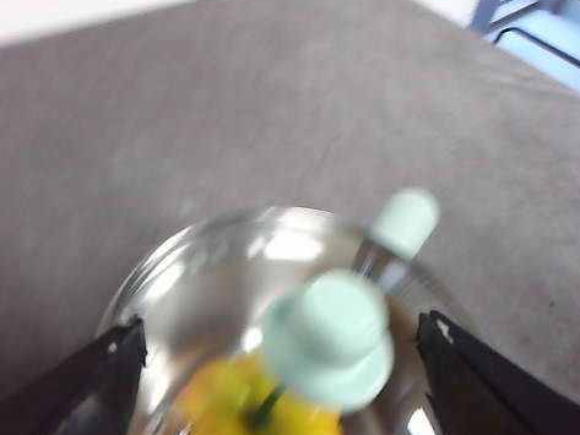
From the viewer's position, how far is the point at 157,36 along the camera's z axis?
1.994ft

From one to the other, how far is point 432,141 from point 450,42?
23.4cm

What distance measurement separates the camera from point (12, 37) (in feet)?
1.805

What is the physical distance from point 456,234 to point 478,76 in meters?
0.292

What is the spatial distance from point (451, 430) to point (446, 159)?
0.492 m

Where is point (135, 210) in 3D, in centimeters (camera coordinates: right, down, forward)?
(-12.1, -0.6, 43.5)

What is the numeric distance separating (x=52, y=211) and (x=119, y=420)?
34.4cm

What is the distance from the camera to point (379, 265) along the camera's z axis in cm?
26.7

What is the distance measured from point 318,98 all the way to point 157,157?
199 millimetres

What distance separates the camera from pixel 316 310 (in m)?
0.183

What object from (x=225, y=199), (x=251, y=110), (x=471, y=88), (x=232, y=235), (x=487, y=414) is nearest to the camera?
(x=487, y=414)

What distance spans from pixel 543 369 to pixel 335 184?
0.728ft

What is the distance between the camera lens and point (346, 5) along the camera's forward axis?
758 mm

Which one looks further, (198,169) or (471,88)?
(471,88)

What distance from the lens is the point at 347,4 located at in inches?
30.00

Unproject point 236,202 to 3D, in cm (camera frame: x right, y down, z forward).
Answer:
(-4.5, -1.2, 46.4)

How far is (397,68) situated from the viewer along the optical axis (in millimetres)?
674

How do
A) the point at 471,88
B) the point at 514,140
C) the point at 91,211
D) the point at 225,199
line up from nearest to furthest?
the point at 91,211 < the point at 225,199 < the point at 514,140 < the point at 471,88

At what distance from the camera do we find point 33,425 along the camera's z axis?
8.0 centimetres

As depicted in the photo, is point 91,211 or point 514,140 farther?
point 514,140

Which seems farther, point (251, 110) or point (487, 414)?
point (251, 110)

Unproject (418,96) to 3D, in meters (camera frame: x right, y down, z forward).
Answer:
(0.148, -0.140, 0.640)

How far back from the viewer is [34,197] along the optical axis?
16.60 inches
